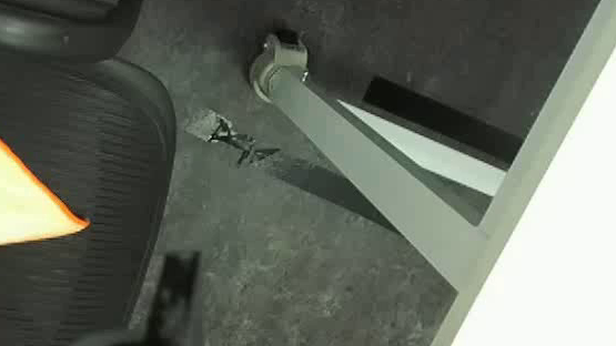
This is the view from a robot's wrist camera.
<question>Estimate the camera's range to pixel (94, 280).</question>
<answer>Pixel (94, 280) lies at roughly 887 mm from the camera.</answer>
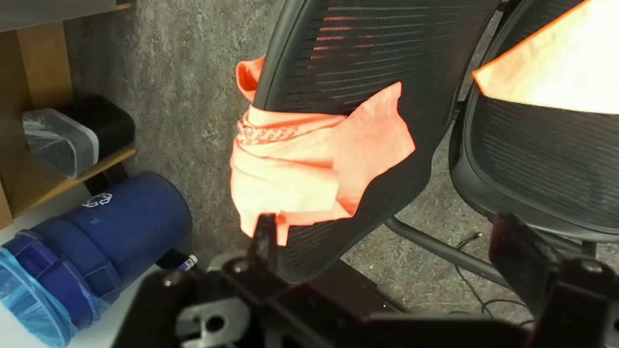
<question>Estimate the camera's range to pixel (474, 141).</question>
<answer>Pixel (474, 141) lies at roughly 859 mm from the camera.</answer>
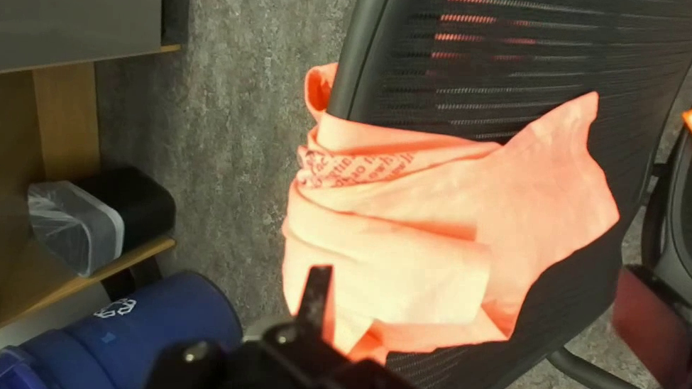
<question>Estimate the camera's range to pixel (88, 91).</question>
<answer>Pixel (88, 91) lies at roughly 1993 mm from the camera.</answer>
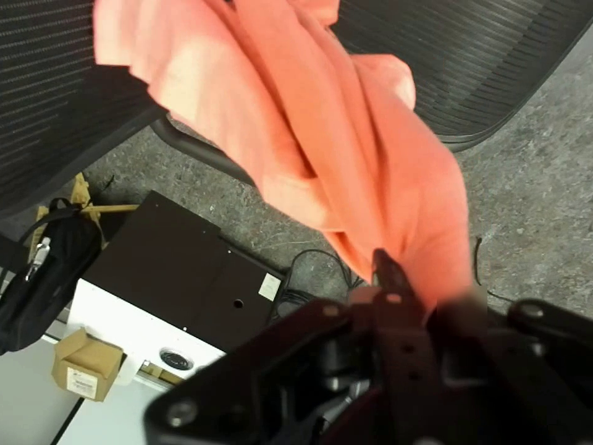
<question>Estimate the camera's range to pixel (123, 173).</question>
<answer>Pixel (123, 173) lies at roughly 1696 mm from the camera.</answer>
